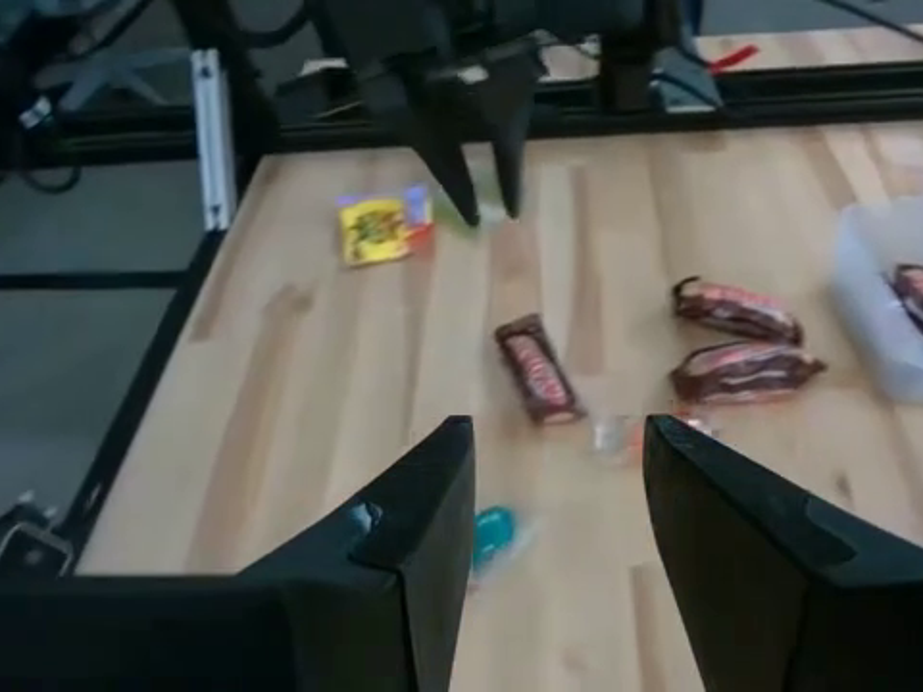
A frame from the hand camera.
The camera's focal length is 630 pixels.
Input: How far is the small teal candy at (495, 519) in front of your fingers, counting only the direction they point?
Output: 19.9 centimeters
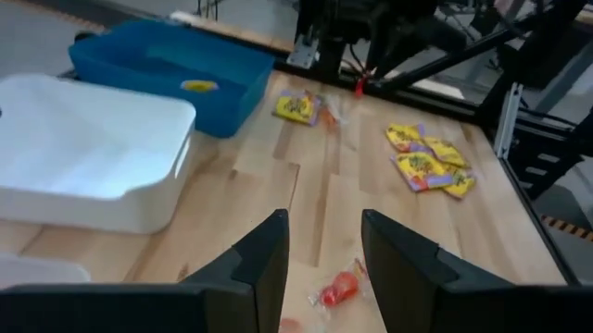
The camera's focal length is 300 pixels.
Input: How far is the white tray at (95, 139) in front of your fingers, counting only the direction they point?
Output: 26.2 centimeters
